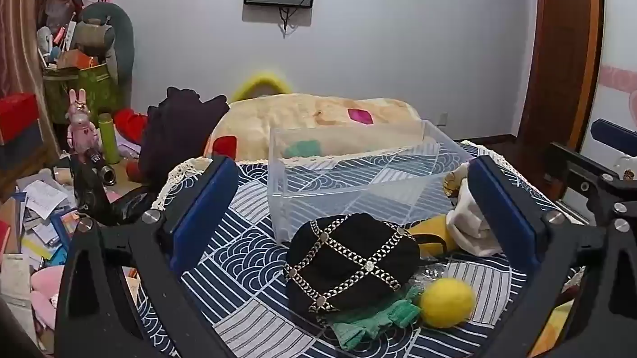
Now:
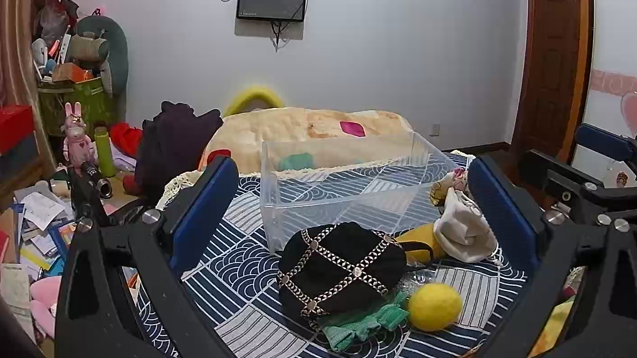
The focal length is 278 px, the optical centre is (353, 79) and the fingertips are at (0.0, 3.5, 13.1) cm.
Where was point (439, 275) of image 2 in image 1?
[451, 270]
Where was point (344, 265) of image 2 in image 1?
[355, 259]
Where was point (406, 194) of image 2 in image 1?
[417, 184]
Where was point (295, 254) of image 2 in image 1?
[303, 247]
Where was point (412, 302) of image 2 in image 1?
[424, 298]
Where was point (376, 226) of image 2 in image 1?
[387, 217]
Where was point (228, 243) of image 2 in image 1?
[233, 233]
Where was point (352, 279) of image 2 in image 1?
[363, 274]
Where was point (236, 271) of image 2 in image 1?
[241, 263]
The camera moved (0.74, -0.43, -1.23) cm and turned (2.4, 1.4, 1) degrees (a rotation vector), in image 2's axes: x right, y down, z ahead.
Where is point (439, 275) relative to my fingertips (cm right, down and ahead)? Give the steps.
Same point in image 1: (451, 270)
Lens distortion: too large to triangulate
Depth ~ 23.3 cm
Right of the camera ~ 9.2 cm
Down from the camera ~ 21.1 cm
Offset = (right, down, depth) - fingertips = (9.2, 21.1, 23.3) - (0.0, 3.5, 13.1) = (9.2, 17.6, 10.2) cm
Would closing now pinch that exact spot? no
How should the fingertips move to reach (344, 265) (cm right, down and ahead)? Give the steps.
Same point in image 1: (355, 259)
Lens distortion: too large to triangulate
Depth ~ 19.3 cm
Right of the camera ~ -0.8 cm
Down from the camera ~ 15.5 cm
Offset = (right, down, depth) - fingertips = (-0.8, 15.5, 19.3) - (0.0, 3.5, 13.1) = (-0.8, 12.0, 6.2) cm
Would closing now pinch that exact spot? no
